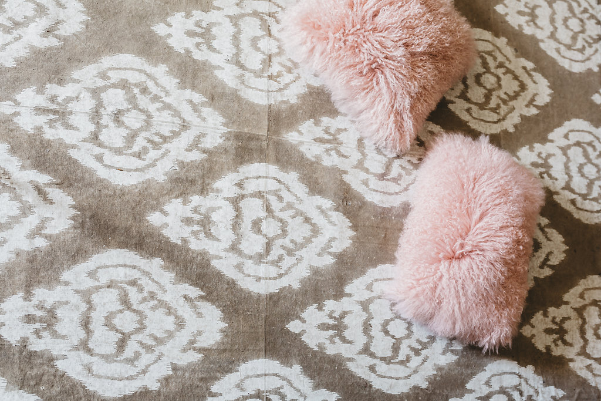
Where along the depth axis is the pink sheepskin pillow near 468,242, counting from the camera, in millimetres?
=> It's about 1303 millimetres away.
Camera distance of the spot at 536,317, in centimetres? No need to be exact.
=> Roughly 143 centimetres.
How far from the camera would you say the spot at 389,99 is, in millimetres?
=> Roughly 1377 millimetres from the viewpoint.
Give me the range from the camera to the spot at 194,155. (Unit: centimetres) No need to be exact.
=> It's about 136 centimetres away.
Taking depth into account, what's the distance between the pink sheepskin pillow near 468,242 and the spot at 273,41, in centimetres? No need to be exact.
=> That's roughly 73 centimetres.
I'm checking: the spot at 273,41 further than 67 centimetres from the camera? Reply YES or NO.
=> YES
